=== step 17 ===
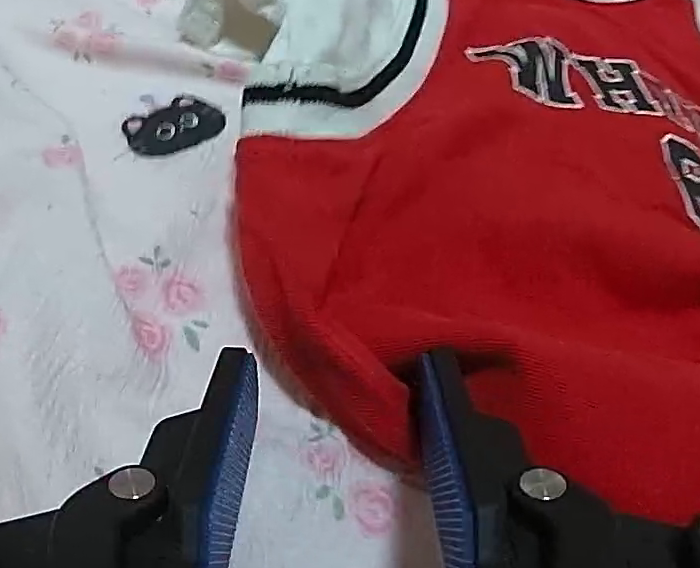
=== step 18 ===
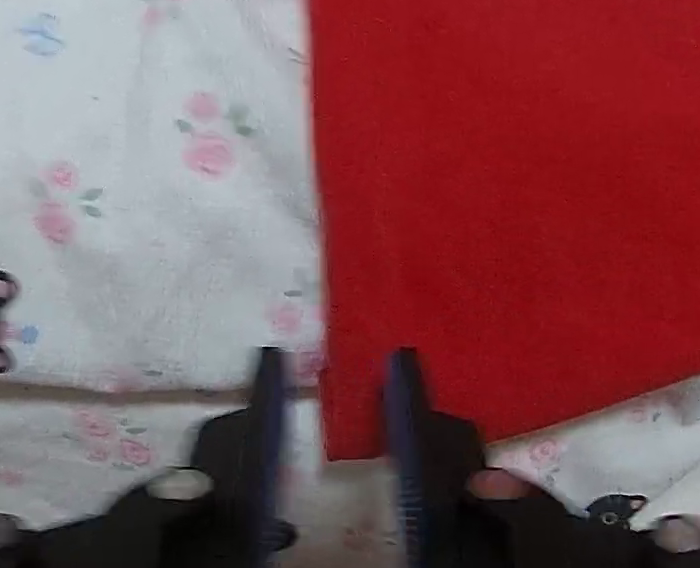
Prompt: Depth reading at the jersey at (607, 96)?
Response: 0.16 m

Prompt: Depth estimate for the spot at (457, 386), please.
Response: 0.15 m

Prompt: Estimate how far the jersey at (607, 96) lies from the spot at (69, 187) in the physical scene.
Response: 0.15 m

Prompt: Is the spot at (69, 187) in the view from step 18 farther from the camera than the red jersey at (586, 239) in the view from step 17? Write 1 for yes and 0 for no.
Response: 0

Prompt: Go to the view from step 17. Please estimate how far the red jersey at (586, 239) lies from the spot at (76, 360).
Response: 0.14 m

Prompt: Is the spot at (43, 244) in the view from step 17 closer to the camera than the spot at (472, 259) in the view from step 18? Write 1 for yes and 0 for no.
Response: 1

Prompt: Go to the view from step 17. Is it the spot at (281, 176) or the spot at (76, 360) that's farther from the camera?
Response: The spot at (281, 176)

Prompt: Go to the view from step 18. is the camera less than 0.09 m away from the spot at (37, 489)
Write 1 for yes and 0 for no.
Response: 0

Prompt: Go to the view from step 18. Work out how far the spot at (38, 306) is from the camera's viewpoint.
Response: 0.14 m

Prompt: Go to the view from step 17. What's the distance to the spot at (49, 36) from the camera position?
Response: 0.19 m

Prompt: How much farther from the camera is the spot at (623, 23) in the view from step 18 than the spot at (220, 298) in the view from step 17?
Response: 0.03 m

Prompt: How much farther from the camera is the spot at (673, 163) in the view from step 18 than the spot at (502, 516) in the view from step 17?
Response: 0.08 m

